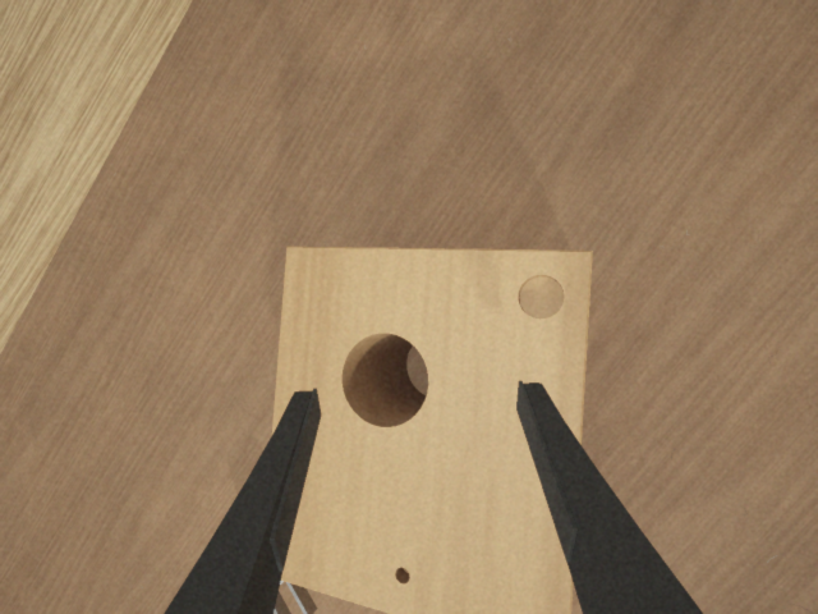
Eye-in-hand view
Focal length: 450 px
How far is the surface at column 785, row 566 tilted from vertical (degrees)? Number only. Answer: 90
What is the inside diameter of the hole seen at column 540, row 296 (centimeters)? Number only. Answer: 1
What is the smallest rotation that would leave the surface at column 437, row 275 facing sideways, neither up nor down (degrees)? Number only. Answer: 90
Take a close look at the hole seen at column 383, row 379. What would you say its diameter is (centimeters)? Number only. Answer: 3
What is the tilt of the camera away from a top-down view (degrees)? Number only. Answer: 19
